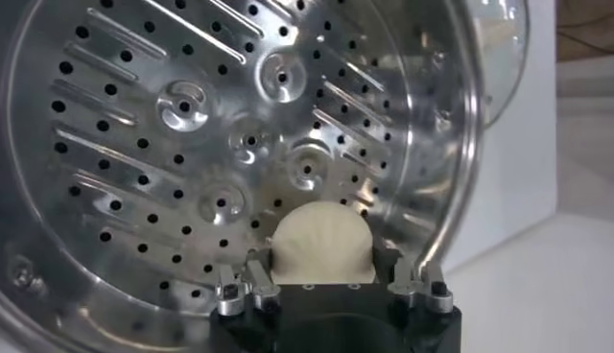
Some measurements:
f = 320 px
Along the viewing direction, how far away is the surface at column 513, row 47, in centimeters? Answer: 49.9 cm
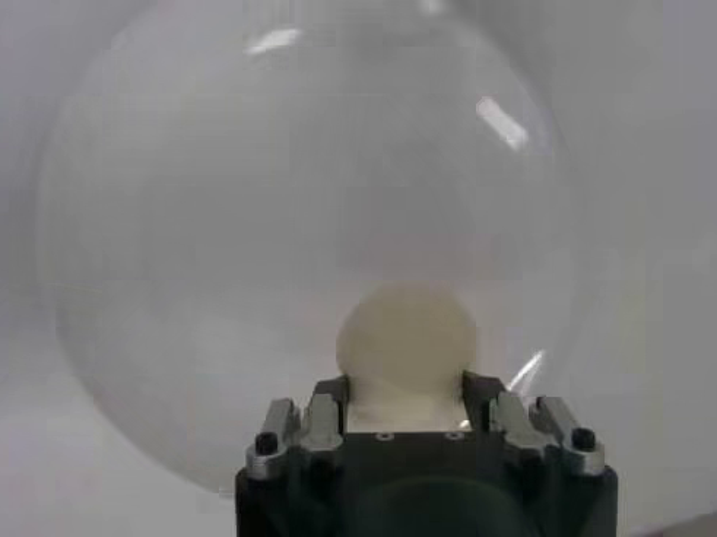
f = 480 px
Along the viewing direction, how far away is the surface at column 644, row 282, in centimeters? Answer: 36.2 cm
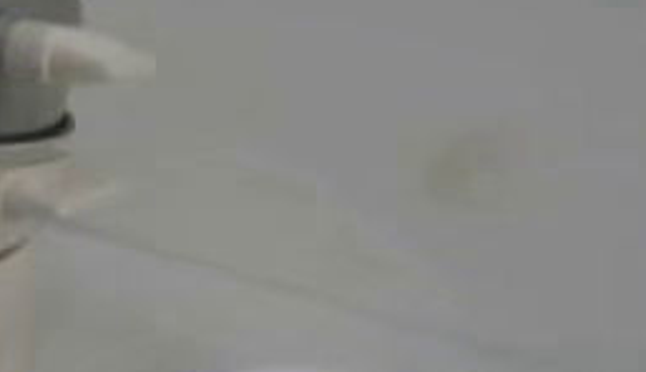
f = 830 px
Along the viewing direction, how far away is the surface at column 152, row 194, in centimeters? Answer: 73.4 cm
